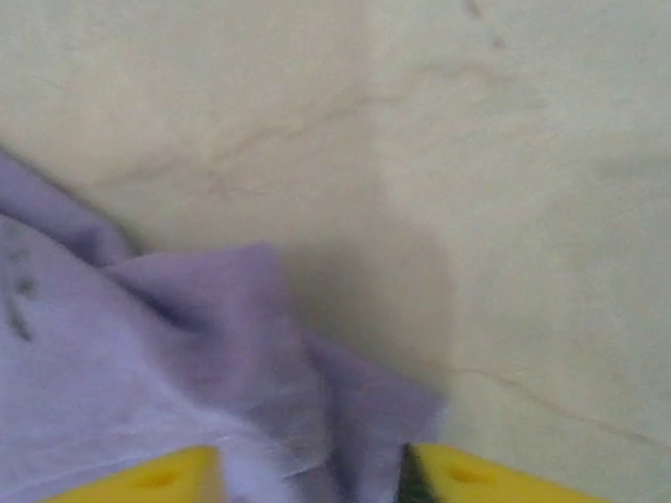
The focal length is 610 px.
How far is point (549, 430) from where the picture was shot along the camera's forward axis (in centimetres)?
11.9

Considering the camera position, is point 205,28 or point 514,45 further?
point 205,28

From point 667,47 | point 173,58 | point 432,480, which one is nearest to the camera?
point 432,480

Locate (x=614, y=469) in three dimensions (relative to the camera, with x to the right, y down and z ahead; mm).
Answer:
(51, 40, 115)

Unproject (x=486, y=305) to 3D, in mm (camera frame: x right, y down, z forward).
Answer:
(30, 11, 123)

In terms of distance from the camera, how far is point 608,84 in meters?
0.113

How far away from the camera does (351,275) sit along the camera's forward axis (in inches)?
5.29

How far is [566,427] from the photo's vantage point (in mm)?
118

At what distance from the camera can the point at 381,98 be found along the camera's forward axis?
130mm

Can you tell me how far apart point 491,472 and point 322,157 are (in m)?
0.078

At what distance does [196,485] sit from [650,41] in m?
0.105

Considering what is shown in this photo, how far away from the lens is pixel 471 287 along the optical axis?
0.124 metres

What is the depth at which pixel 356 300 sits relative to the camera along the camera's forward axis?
0.134 m

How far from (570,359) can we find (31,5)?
170mm

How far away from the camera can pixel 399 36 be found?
0.420 feet

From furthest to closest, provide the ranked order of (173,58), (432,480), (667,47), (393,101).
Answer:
(173,58)
(393,101)
(667,47)
(432,480)

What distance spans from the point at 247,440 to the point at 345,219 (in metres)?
0.051

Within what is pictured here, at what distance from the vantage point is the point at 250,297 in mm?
127

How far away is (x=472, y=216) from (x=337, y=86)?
0.041 meters

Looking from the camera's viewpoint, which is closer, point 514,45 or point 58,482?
point 514,45

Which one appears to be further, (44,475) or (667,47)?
(44,475)

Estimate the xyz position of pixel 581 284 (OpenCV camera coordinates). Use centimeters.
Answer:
(4.6, 0.6, 11.6)

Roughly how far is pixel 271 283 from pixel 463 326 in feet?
0.133
